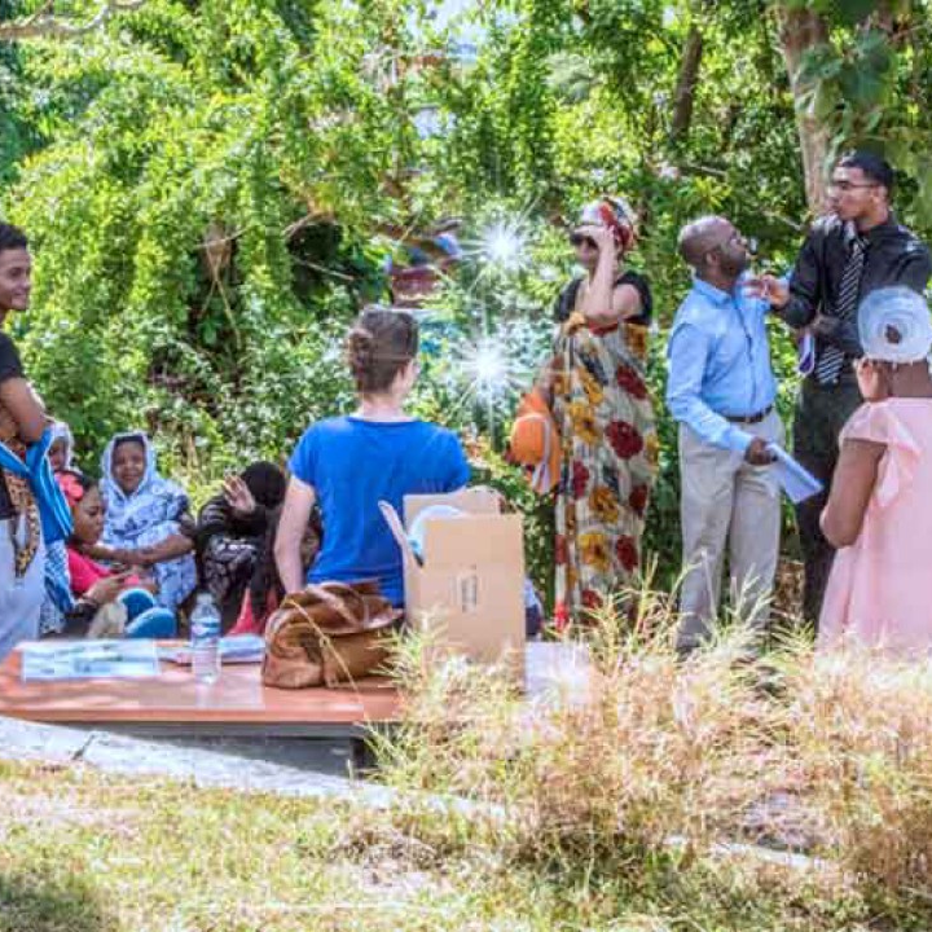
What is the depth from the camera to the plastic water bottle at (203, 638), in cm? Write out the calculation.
Edges: (205, 593), (204, 683)
True span across the view ≈ 24.2 cm
Span in the image = √((205 − 204)² + (683 − 593)²) = 90 px
Focal length ≈ 2030 px
Distance from the camera = focal length × true span / span in the image = 2030 × 24.2 / 90 = 545.8 cm
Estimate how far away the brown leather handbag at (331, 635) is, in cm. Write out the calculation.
Edges: (262, 635), (396, 635)
True span across the view ≈ 34.3 cm
Span in the image = 396 − 262 = 134 px
Distance from the camera = focal length × true span / span in the image = 2030 × 34.3 / 134 = 519.6 cm
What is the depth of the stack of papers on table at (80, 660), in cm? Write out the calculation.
Edges: (21, 661), (159, 658)
True span across the view ≈ 38.5 cm
Span in the image = √((159 − 21)² + (661 − 658)²) = 138 px
Distance from the camera = focal length × true span / span in the image = 2030 × 38.5 / 138 = 566.3 cm
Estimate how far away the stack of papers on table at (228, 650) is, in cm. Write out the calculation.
Edges: (159, 654), (264, 646)
True span across the view ≈ 30.1 cm
Span in the image = √((264 − 159)² + (654 − 646)²) = 105 px
Distance from the camera = focal length × true span / span in the image = 2030 × 30.1 / 105 = 581.9 cm
